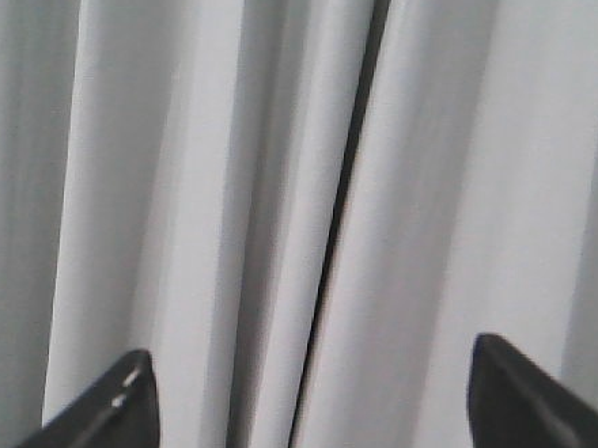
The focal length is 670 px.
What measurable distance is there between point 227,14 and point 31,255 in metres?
0.308

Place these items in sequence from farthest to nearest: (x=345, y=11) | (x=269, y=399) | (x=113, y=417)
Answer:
(x=269, y=399)
(x=345, y=11)
(x=113, y=417)

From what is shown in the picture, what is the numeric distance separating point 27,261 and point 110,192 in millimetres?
118

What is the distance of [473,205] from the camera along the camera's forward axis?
2.116ft

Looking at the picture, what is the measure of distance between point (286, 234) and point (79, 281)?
20.1 cm

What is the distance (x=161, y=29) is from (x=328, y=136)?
19.3 cm

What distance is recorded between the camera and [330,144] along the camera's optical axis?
1.990 feet

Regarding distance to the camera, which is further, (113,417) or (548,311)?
(548,311)

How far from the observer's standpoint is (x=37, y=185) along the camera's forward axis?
659mm

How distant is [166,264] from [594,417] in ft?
1.941

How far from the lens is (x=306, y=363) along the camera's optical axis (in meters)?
0.644

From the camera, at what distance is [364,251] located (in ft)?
2.005

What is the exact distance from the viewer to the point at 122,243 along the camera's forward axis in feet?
2.173

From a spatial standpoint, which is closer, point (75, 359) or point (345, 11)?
point (345, 11)

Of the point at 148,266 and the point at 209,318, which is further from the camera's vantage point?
the point at 148,266

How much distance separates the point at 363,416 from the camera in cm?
65.3

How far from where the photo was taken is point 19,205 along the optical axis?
0.662m

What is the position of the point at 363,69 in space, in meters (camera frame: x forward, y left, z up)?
(0.623, -0.060, 0.145)

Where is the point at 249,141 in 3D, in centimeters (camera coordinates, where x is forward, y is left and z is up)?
(62.1, 4.6, 7.7)

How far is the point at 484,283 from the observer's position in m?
0.644

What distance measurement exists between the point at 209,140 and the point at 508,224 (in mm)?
290

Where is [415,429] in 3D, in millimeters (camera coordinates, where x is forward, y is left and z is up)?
(684, -118, -208)

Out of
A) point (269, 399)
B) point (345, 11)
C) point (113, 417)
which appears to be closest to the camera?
point (113, 417)
